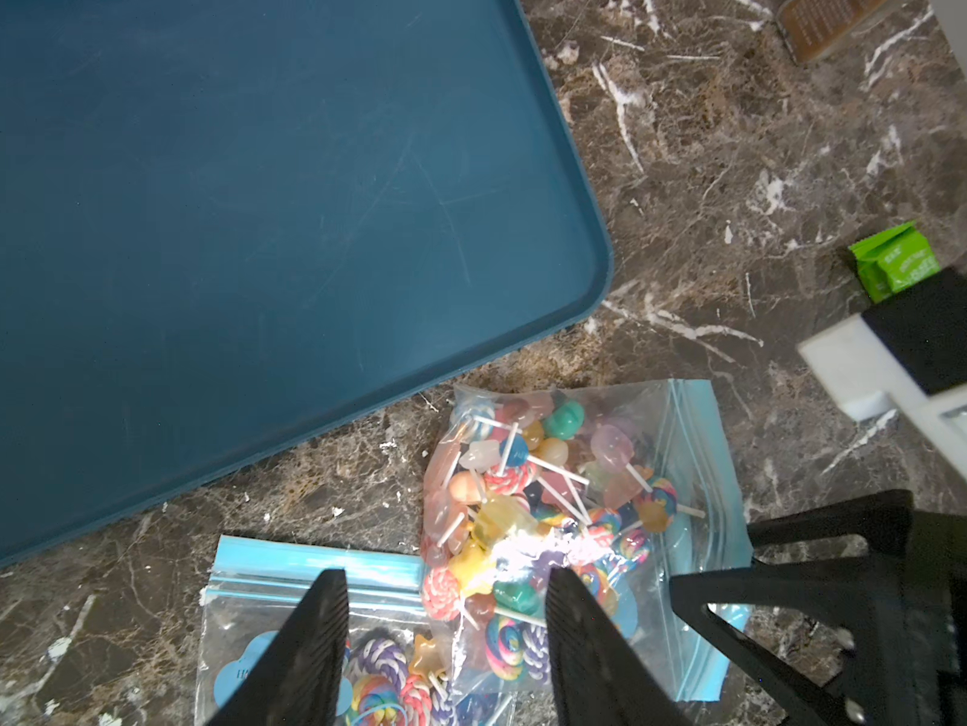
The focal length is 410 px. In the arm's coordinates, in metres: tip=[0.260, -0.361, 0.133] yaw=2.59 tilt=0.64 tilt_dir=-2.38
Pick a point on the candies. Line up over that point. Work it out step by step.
Candies: at (529, 489)
Going straight down, the gripper lands at: (403, 501)
Error right in the picture ≈ 0.058 m
Error up in the picture ≈ 0.007 m
Picture right, in the arm's axes = (cos(yaw), sin(yaw)) = (cos(2.59), sin(2.59)) = (-0.852, 0.524)
Picture up, in the arm's axes = (-sin(yaw), cos(yaw)) = (-0.524, -0.852)
Move = error right × picture right + error up × picture up = 0.058 × (-0.852, 0.524) + 0.007 × (-0.524, -0.852) = (-0.053, 0.024) m
New position = tip + move = (0.260, -0.361) + (-0.053, 0.024) = (0.207, -0.337) m
Distance to move = √((-0.053)² + 0.024²) = 0.058 m
Lined up already (within 0.02 m)? 0.058 ≥ 0.02, so no
